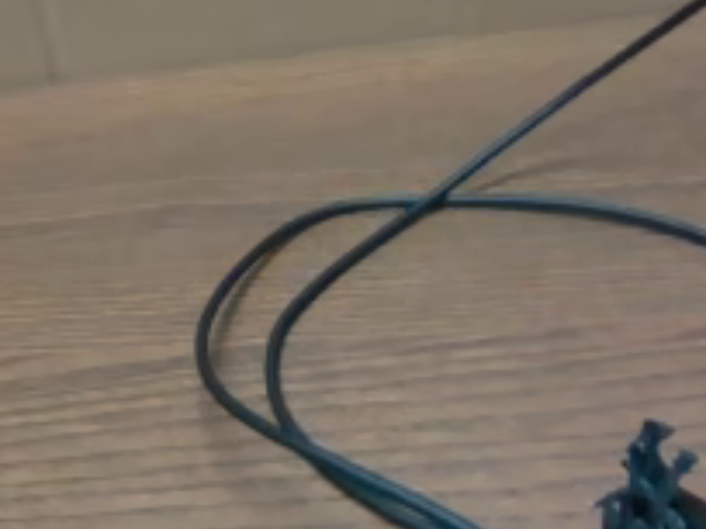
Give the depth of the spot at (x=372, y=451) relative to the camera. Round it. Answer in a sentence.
The distance from the camera to the spot at (x=372, y=451) is 37 cm.

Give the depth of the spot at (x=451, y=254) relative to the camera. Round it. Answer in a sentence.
The distance from the camera to the spot at (x=451, y=254) is 46 cm.

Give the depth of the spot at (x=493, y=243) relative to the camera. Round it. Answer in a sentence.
The distance from the camera to the spot at (x=493, y=243) is 46 cm.

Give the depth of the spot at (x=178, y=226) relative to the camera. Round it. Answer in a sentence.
The distance from the camera to the spot at (x=178, y=226) is 49 cm.

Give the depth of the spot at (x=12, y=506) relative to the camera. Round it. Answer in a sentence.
The distance from the camera to the spot at (x=12, y=506) is 36 cm.

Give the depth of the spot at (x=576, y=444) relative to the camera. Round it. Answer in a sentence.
The distance from the camera to the spot at (x=576, y=444) is 37 cm.

